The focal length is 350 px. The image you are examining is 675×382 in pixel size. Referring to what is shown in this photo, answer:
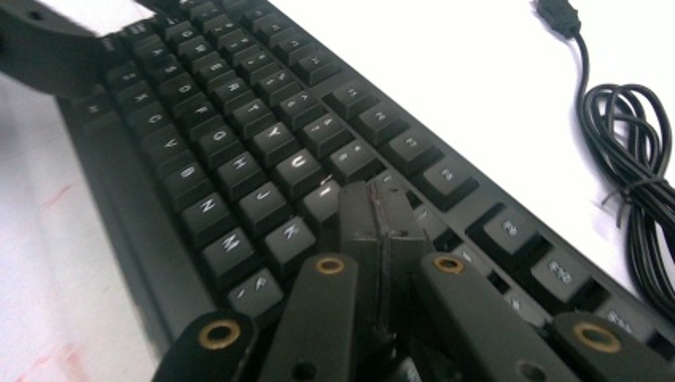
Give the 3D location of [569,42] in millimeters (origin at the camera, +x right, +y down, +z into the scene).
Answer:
(137, -88, 203)

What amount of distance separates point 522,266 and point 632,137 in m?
0.10

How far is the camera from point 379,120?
14.4cm

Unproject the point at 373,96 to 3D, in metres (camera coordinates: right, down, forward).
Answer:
(0.016, -0.042, 0.153)

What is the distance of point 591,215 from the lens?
141 mm

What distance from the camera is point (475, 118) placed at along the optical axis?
0.17m

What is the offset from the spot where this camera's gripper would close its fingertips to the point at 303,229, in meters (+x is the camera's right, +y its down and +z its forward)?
(-0.020, 0.007, 0.007)

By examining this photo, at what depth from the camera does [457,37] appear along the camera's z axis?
0.21 meters

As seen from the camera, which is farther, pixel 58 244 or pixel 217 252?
pixel 58 244

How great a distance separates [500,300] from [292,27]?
173 mm

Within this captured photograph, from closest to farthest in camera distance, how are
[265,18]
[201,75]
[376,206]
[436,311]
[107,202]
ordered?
[436,311]
[376,206]
[107,202]
[201,75]
[265,18]

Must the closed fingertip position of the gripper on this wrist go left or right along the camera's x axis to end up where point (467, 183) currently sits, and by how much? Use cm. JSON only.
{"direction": "right", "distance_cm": 3.9}

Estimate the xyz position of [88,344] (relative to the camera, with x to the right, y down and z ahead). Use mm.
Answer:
(-88, 55, 122)

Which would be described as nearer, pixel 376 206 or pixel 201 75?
pixel 376 206

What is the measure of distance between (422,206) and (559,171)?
0.255 feet

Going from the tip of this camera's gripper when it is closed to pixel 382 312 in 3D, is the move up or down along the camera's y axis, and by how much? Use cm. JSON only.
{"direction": "down", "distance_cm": 2.1}

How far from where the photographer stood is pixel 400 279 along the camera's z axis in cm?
7.6

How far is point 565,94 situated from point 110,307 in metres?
0.23

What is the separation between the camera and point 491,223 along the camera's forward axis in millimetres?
116

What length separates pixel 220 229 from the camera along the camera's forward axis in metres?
0.12

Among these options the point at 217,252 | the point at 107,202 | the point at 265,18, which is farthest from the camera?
the point at 265,18

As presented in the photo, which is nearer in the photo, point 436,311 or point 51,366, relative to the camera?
point 436,311

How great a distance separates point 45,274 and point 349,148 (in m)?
0.13

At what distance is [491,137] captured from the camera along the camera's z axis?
0.543 feet

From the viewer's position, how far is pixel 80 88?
6.38 inches

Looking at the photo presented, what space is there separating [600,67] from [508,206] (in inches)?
5.25

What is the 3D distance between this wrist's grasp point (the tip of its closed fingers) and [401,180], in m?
0.03
